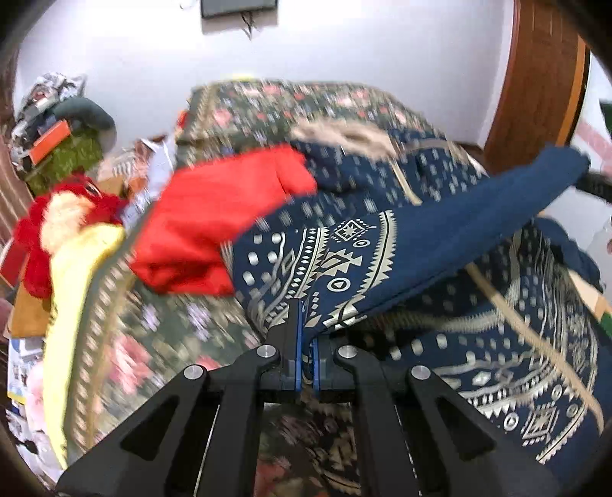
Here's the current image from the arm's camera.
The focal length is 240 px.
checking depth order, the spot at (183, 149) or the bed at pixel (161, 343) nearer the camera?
the bed at pixel (161, 343)
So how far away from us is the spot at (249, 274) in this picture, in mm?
about 202 mm
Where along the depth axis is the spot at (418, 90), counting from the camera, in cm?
about 128.8 cm
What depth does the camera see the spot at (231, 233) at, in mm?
about 233 mm
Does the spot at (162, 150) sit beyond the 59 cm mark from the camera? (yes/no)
no
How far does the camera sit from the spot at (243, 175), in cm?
about 31.5 cm
